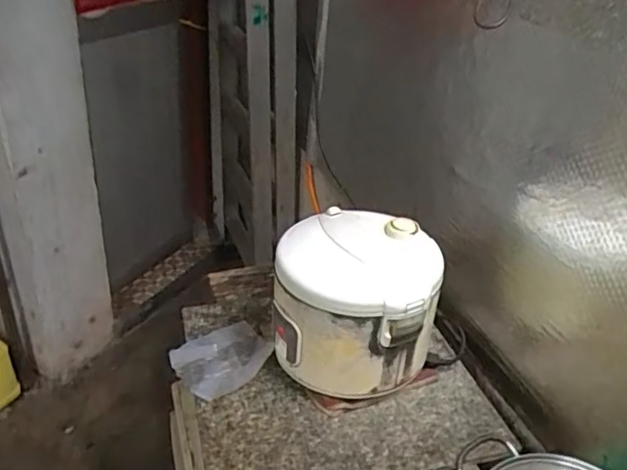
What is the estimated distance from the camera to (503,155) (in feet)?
2.993

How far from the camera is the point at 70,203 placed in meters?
1.565

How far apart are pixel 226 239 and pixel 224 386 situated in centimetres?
153.3

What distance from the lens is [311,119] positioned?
1.726 meters

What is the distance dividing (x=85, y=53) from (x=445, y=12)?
1.139 meters

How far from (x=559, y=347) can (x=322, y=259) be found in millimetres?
387

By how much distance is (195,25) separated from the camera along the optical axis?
1738 millimetres

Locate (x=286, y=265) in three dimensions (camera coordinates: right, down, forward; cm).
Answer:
(-4.1, 4.7, 86.6)

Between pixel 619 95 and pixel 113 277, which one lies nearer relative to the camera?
pixel 619 95

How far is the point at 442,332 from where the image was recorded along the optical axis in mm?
1074

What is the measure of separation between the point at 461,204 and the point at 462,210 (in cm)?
1.1

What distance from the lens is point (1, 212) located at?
1569 mm

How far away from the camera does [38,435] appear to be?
1.752 m

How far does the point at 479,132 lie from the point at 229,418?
2.011 ft

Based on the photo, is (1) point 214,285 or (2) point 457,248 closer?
(2) point 457,248

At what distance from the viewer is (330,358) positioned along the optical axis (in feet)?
2.803

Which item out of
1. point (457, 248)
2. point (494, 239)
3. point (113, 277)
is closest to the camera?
point (494, 239)

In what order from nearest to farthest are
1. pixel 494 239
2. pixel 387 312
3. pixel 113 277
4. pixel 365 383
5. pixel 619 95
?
pixel 619 95
pixel 387 312
pixel 365 383
pixel 494 239
pixel 113 277

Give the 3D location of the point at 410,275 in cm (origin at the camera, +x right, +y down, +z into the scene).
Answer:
(14.1, 5.9, 81.9)

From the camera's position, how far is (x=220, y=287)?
4.358ft

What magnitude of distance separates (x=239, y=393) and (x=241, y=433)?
0.249 feet

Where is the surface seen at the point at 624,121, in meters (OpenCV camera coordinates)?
(0.380, -0.139, 0.692)

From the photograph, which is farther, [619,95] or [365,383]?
[365,383]
